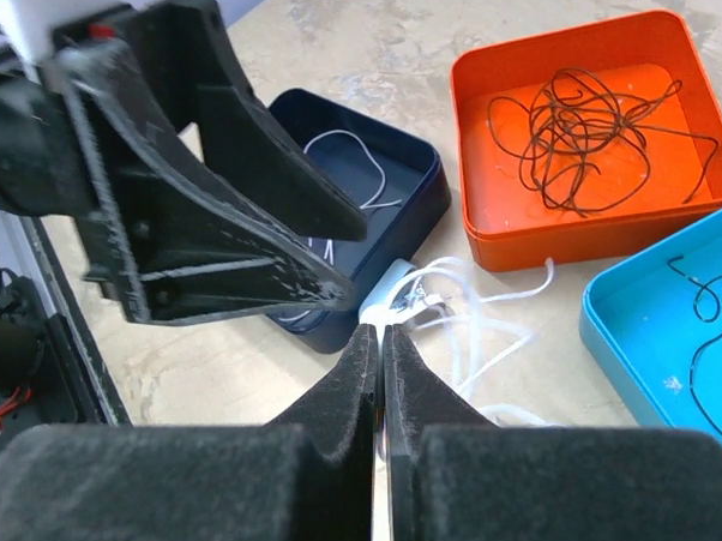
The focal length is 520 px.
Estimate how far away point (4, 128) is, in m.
0.182
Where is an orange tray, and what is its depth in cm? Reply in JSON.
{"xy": [636, 49], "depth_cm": 44.1}
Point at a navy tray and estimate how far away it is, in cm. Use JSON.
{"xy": [304, 112], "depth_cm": 50.5}
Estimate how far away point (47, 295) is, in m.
0.538
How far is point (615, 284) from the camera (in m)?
0.364
